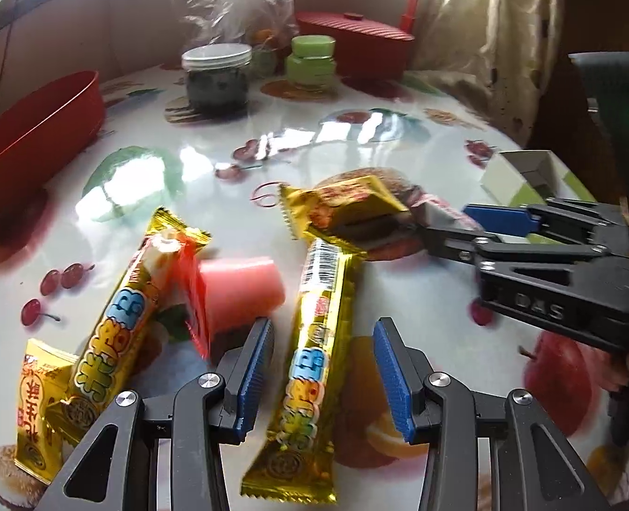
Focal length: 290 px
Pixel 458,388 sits 7.0 centimetres from the camera.
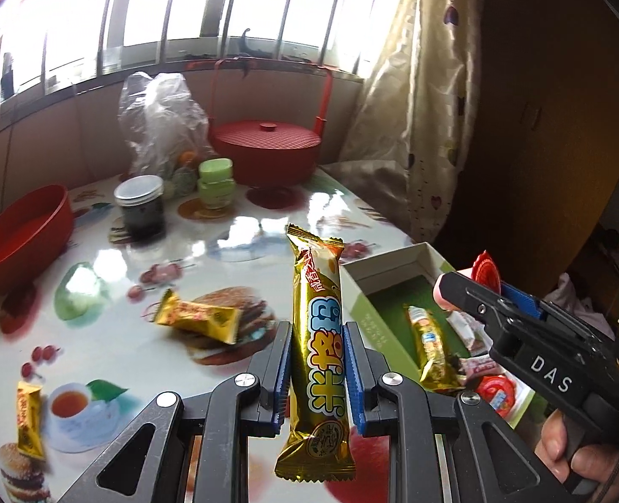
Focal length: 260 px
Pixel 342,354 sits 10.1 centimetres from the camera.
